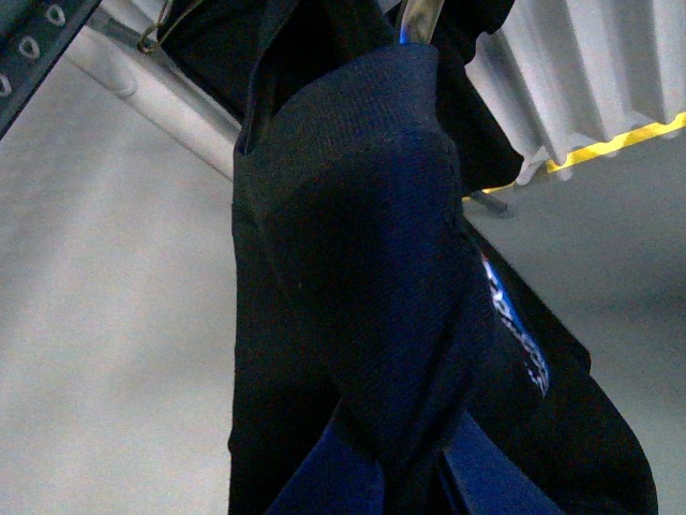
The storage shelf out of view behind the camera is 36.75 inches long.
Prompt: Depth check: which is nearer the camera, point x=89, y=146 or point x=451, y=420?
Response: point x=451, y=420

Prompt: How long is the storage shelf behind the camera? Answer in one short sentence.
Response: The storage shelf is 36.75 inches long.

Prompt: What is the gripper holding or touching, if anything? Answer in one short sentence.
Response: It seems to be holding a piece of dark navy or black cloth.

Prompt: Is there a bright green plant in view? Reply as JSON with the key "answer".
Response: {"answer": "no"}

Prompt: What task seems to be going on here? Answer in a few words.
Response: Handling dark fabric

